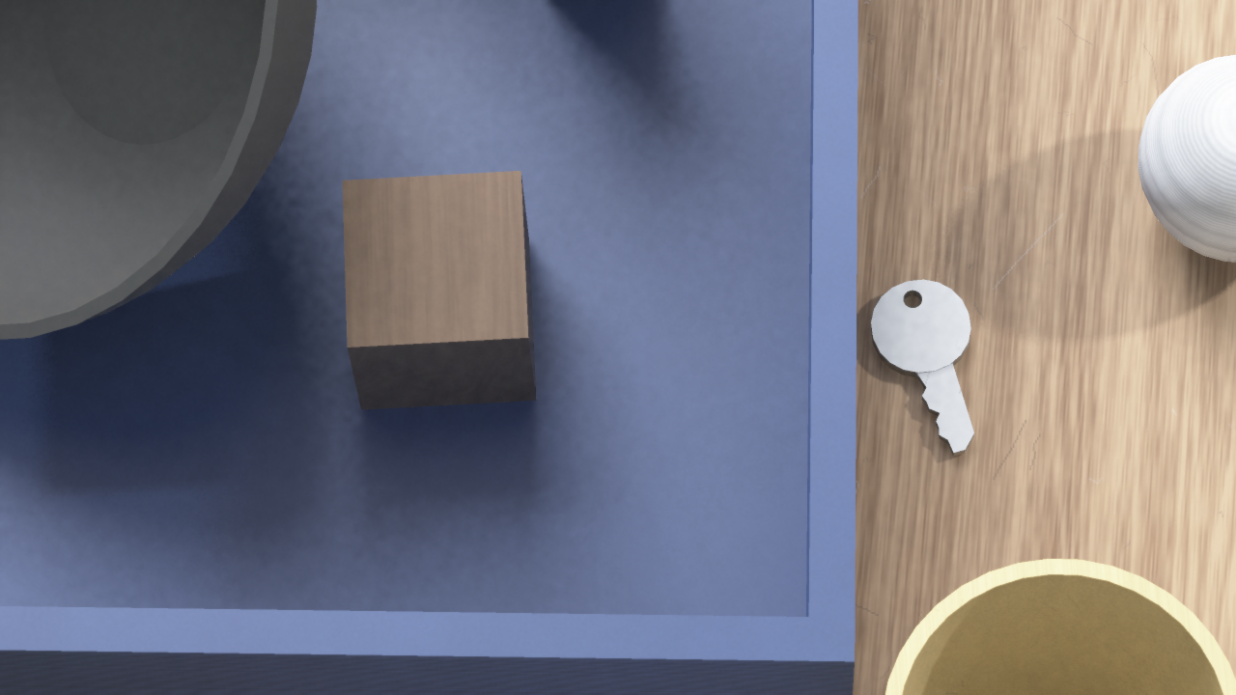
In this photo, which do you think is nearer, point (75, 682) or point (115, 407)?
point (75, 682)

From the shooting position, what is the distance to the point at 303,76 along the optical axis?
0.955 meters

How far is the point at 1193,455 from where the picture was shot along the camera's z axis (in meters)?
0.991

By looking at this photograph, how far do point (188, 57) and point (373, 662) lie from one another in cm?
15.7

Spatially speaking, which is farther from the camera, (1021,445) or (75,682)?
(1021,445)

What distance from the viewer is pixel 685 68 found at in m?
1.022

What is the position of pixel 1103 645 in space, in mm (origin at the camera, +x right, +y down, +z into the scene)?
(92, 56, 908)

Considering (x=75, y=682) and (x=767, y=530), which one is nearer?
(x=75, y=682)

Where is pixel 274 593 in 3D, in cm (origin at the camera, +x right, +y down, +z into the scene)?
(-7.0, 5.0, 98.2)

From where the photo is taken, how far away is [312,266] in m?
1.008

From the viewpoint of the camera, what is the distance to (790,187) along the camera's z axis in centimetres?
101.1

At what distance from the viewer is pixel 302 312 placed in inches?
39.53

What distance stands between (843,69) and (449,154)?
11.0cm

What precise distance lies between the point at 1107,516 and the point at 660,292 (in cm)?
10.4

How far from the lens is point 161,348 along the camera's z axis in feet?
3.287

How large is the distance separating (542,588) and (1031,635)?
4.67 inches

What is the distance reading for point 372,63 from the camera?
1.024m
